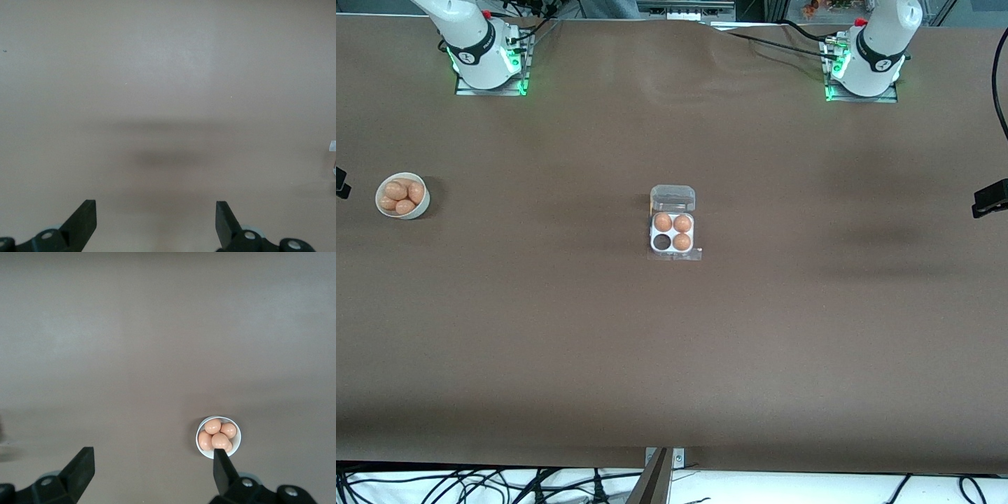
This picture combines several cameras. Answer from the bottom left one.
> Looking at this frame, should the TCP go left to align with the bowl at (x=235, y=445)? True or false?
false
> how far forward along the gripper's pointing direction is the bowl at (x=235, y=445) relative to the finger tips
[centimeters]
about 35.4 centimeters
